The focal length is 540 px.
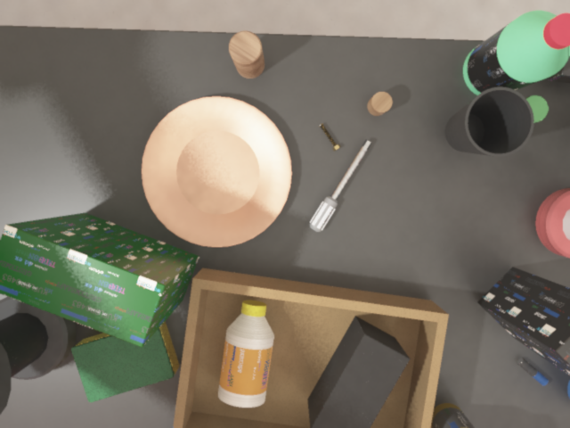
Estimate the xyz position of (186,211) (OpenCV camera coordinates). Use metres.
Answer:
(-0.125, -0.003, 0.693)

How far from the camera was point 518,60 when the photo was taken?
553 millimetres

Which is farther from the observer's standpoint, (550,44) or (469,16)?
(469,16)

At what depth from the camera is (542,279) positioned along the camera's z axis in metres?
0.619

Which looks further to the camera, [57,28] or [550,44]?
[57,28]

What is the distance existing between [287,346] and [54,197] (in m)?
0.356

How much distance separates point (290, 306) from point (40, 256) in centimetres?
31.9

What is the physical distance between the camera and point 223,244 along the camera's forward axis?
2.251 feet

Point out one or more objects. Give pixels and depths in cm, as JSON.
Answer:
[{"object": "sponge", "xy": [124, 363], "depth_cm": 67.4}, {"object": "cylinder", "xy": [247, 53], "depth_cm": 60.4}]

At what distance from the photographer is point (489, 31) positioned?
54.53 inches

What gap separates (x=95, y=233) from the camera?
608 mm

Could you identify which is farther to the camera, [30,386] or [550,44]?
[30,386]

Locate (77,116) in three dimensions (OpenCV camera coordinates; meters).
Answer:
(-0.265, -0.124, 0.695)

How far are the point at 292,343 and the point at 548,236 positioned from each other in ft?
1.137

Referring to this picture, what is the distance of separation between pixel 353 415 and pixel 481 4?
3.780 ft

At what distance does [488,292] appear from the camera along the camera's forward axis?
704mm

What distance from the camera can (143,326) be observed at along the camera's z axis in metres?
0.507

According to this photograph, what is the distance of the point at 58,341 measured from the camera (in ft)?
2.220
